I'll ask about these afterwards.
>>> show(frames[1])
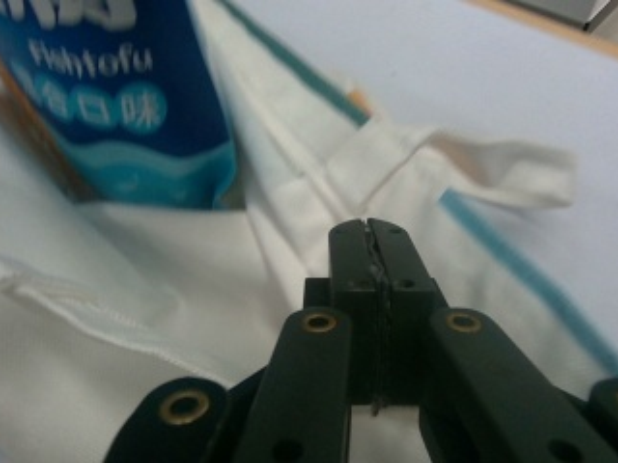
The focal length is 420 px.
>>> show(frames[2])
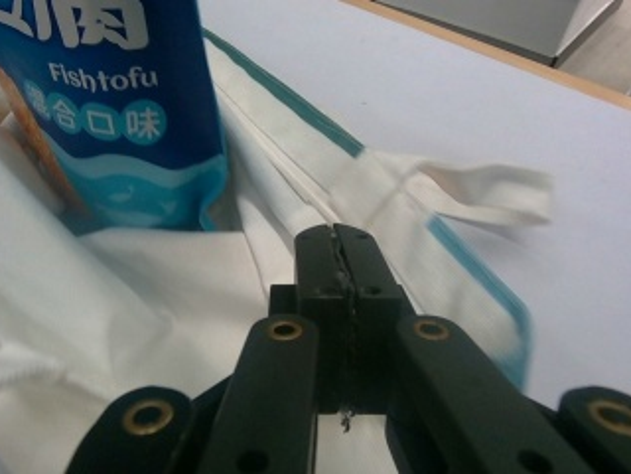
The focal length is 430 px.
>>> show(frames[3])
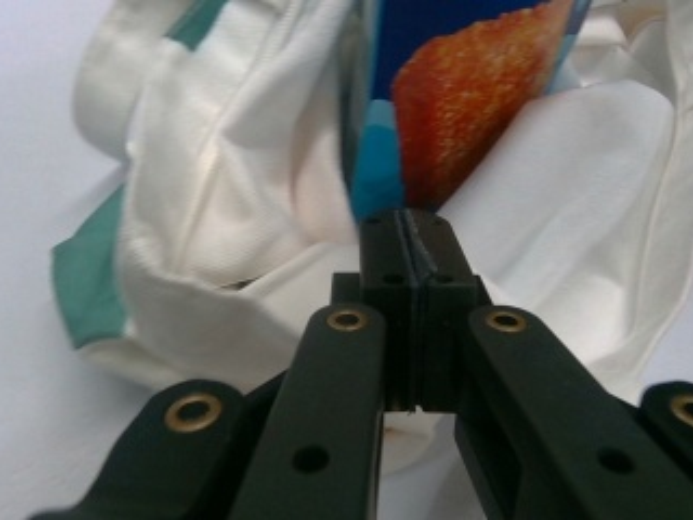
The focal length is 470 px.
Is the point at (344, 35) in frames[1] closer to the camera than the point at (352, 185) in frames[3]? No.
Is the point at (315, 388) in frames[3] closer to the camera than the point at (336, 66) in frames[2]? Yes.
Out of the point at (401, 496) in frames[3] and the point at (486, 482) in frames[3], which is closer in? The point at (486, 482) in frames[3].
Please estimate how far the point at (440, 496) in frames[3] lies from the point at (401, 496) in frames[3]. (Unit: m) 0.014 metres.
